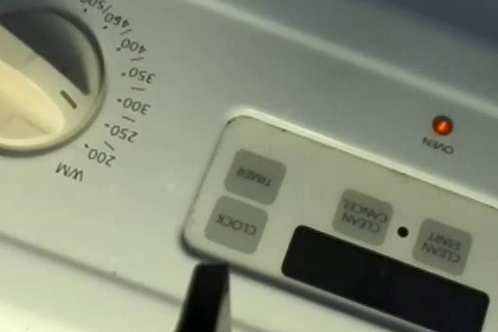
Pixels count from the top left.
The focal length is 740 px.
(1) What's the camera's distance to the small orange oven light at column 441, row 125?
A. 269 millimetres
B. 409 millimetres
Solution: A
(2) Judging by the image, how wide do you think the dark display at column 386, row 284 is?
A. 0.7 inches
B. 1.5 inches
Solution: A
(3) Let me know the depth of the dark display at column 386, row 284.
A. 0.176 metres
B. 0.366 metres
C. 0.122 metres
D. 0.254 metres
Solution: D
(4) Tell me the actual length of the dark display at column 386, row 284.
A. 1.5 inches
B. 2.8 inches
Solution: B
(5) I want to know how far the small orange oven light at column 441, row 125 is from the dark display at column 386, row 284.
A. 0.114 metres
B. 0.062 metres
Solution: B
